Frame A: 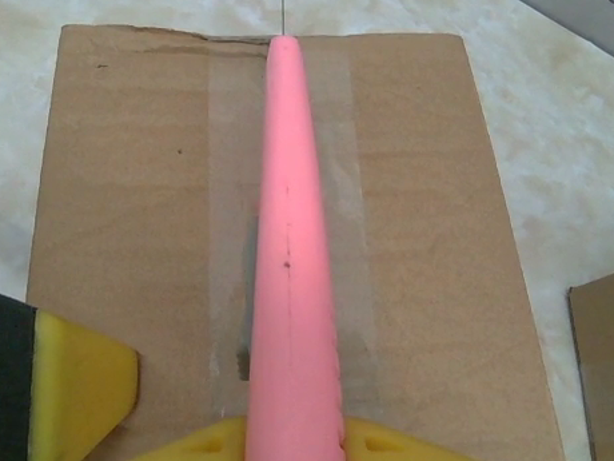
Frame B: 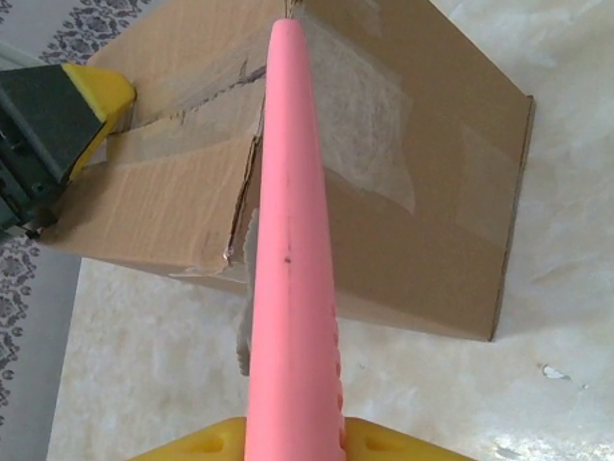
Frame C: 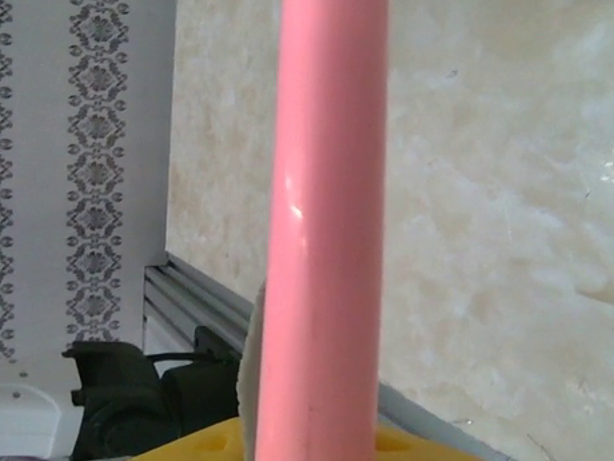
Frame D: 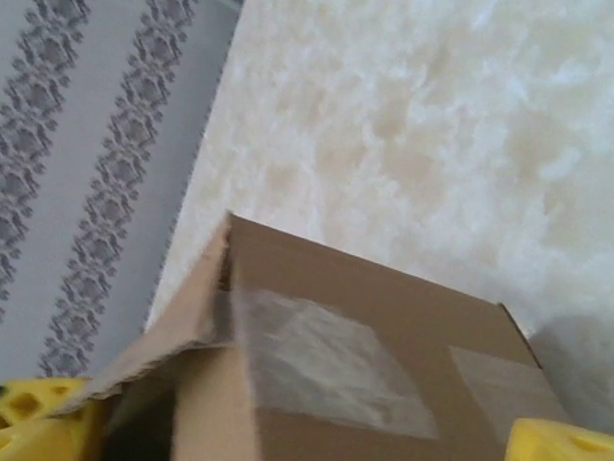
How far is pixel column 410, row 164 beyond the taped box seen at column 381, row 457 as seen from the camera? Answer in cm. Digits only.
24.9

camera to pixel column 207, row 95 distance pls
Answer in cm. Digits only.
79.8

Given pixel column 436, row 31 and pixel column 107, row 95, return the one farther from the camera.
pixel column 107, row 95

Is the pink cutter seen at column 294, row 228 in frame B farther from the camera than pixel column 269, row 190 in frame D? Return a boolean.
False

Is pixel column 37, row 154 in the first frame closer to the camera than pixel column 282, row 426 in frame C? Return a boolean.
False

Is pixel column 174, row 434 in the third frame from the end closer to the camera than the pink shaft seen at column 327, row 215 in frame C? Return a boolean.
False

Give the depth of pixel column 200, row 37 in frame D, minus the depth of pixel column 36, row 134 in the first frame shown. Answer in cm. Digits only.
45.1

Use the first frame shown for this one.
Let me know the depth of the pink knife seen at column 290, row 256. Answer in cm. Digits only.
8.6

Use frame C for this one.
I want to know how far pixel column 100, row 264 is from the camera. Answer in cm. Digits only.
69.3

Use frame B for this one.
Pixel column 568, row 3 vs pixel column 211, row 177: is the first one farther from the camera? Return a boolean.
True

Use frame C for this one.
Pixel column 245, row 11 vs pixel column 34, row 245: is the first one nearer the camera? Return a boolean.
True

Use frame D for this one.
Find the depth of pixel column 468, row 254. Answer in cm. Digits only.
34.7

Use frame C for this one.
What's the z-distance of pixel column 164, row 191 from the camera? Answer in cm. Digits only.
72.5

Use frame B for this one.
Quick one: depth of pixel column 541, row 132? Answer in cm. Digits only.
28.1

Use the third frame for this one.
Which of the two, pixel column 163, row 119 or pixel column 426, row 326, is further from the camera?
pixel column 163, row 119

